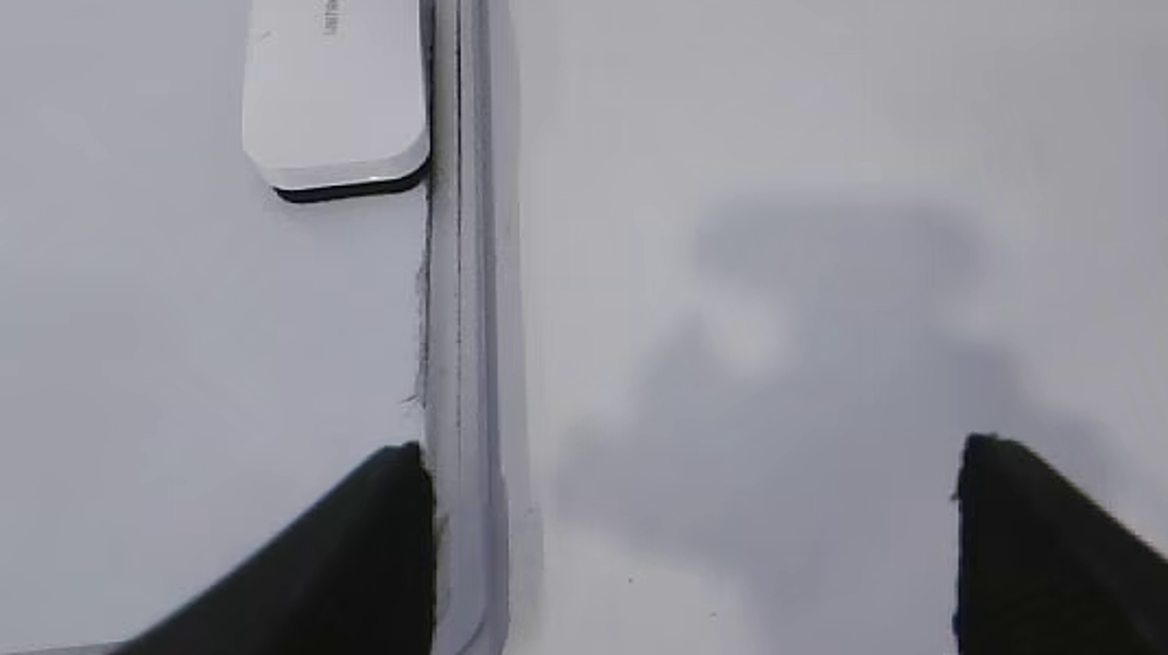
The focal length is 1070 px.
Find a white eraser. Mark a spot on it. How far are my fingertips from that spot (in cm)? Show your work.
Where the fingertips would meet: pixel (693, 510), depth ≈ 12.1 cm
White eraser: pixel (337, 73), depth ≈ 38.6 cm
Forward = object depth − fingertip depth = 38.6 − 12.1 = 26.5 cm
Right of the fingertips ≈ -13.0 cm
Down from the fingertips ≈ -10.2 cm
Distance = √(forward² + right² + down²) = √(26.5² + (-13.0)² + (-10.2)²) = 31.2 cm
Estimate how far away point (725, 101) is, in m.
0.424
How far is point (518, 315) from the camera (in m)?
0.362
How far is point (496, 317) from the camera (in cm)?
36.2
